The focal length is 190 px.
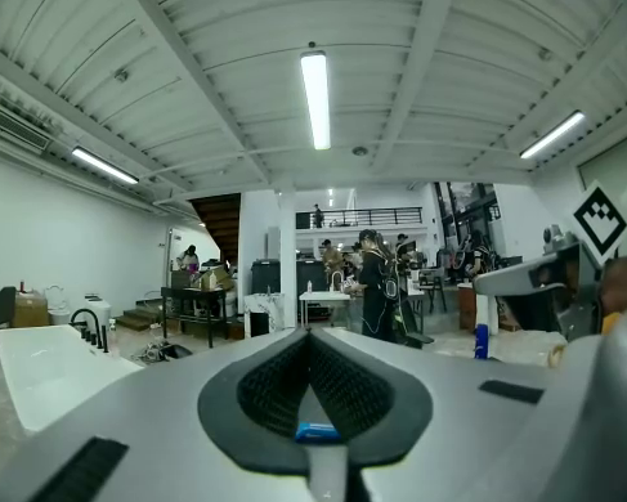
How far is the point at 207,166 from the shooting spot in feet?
9.397

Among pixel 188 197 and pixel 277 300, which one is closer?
pixel 277 300

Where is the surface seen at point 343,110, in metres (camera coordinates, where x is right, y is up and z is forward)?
(0.349, 1.600, 1.883)

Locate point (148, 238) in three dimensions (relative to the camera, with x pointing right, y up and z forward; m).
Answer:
(-3.992, 0.239, 3.845)

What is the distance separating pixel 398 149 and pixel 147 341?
496.9 centimetres

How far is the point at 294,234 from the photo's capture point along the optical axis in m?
3.151

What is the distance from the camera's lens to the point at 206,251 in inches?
229.28

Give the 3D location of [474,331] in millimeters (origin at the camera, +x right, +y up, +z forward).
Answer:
(2612, -1347, 2563)

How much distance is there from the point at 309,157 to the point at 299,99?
1.183 meters

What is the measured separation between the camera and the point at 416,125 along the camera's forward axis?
207.5 centimetres

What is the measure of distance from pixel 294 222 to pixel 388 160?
189.8 cm

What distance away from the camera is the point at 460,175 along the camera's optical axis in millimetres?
2994

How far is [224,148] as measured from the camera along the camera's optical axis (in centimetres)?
243.7

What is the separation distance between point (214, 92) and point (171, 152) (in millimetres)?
1476

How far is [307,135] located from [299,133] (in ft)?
0.387

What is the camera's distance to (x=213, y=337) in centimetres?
292.0

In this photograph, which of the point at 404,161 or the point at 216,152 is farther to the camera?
the point at 404,161

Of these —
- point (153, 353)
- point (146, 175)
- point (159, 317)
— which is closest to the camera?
point (153, 353)

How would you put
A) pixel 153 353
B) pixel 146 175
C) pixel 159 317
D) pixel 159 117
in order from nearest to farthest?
pixel 159 117 < pixel 153 353 < pixel 146 175 < pixel 159 317

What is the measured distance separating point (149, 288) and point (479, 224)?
355.82 inches

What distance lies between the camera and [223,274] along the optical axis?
3439 mm

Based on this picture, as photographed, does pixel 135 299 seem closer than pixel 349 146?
No

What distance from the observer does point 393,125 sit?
196.2cm
